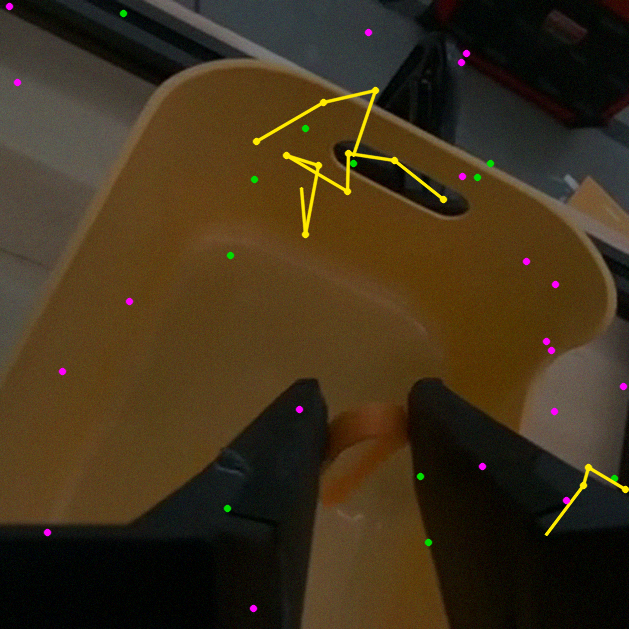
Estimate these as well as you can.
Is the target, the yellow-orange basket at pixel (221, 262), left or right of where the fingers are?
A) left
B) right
A
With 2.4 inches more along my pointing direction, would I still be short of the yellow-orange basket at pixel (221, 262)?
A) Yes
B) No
A
